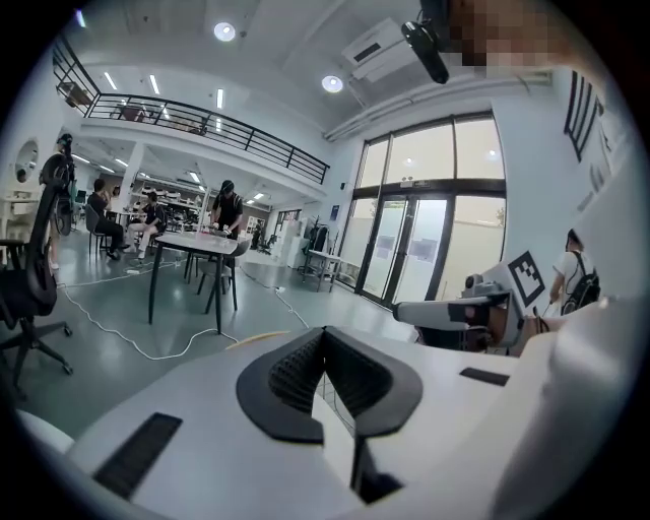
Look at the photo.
range the surface at x=244, y=304 to the surface at x=431, y=178: 3.67 m
camera range to the surface at x=244, y=304: 1.64 m
3D dist the surface at x=277, y=136 to the surface at x=380, y=285: 4.59 m
